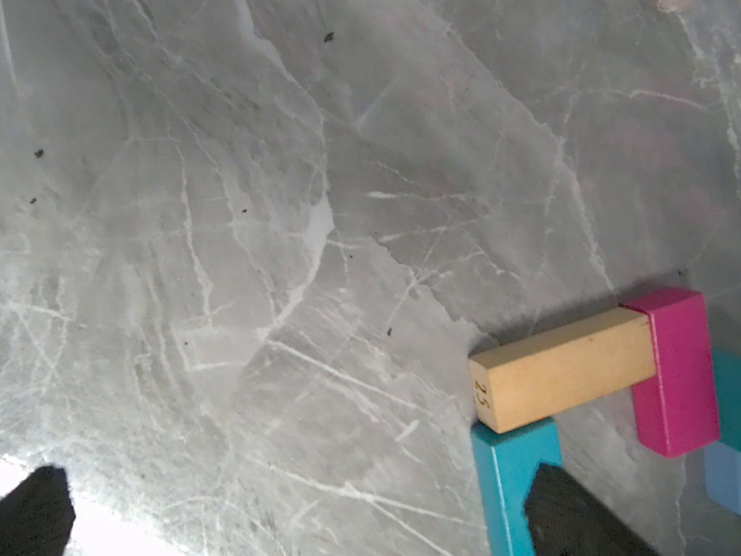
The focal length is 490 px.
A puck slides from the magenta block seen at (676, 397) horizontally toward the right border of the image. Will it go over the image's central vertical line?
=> no
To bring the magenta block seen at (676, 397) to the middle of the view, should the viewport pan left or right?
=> right
